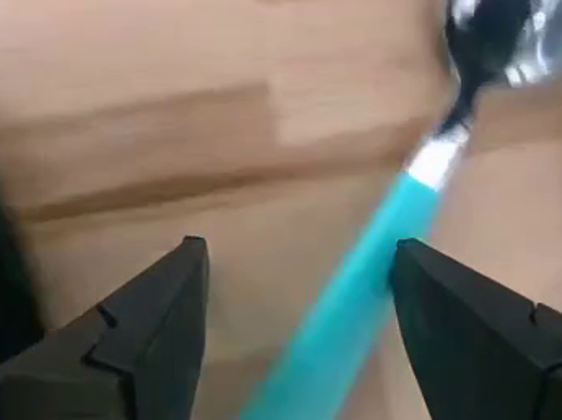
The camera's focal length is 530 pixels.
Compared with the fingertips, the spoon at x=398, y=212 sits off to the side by 19 mm right.
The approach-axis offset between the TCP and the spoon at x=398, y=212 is 11 mm.
